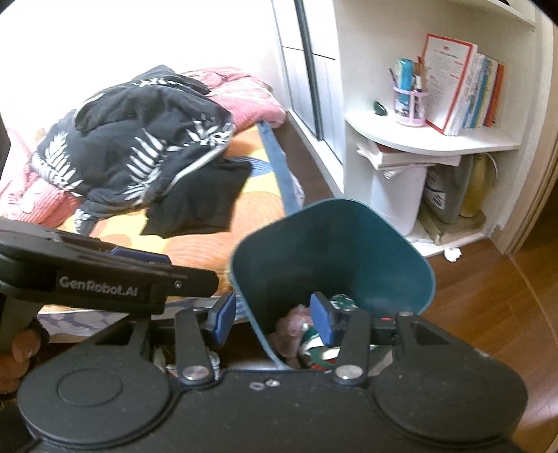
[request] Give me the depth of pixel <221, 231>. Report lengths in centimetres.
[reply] Roughly 47 cm from the viewpoint.
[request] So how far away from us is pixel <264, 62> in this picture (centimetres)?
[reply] I'd say 143 cm.
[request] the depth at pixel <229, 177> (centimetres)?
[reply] The camera is 54 cm from pixel <229, 177>.
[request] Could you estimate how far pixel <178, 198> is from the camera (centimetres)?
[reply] Around 51 cm.
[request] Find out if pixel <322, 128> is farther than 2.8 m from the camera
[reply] nope
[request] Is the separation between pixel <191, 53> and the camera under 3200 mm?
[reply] yep
